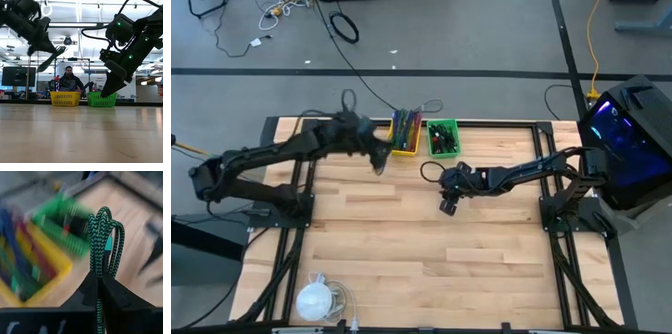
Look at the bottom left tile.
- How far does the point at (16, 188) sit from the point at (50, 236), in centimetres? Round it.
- 160 cm
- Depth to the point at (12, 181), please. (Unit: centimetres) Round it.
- 168 cm
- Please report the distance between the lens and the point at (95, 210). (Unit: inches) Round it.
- 18 in
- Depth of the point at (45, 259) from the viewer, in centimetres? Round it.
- 28 cm
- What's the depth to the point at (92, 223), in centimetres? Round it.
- 10 cm
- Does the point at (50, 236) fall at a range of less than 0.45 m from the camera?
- Yes
